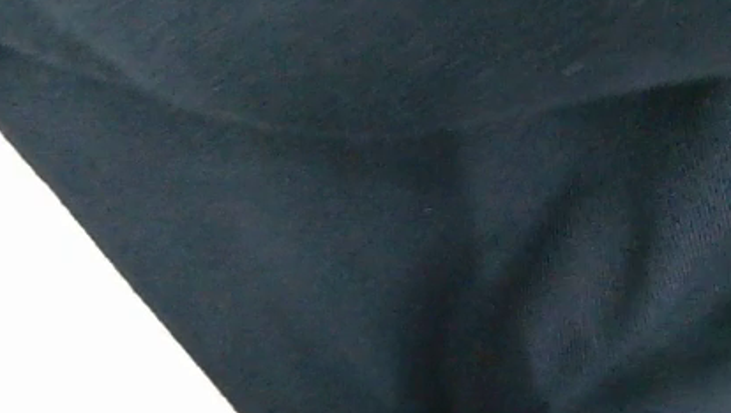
| closer one (the surface at column 594, row 205, the surface at column 272, row 387) | surface at column 594, row 205 |
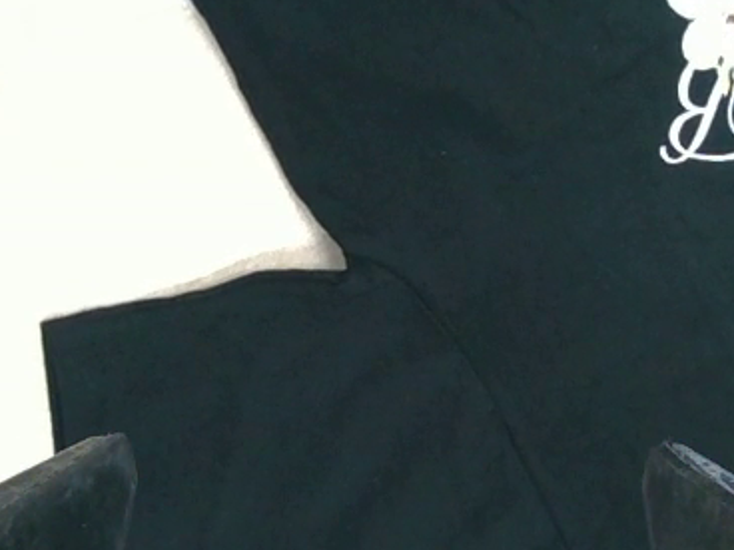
| closer one (the surface at column 673, row 224, the surface at column 146, row 52) | surface at column 146, row 52 |
